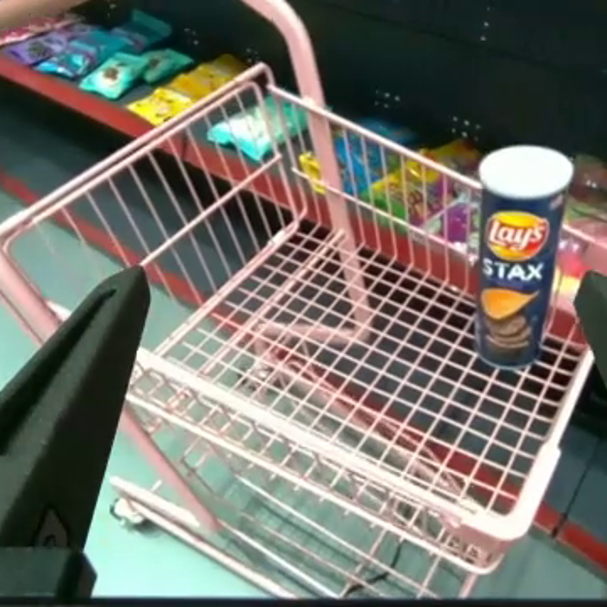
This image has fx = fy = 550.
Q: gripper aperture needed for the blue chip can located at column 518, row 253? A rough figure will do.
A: About 64 millimeters, judging by the image.
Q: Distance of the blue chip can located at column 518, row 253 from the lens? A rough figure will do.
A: Roughly 444 millimeters.
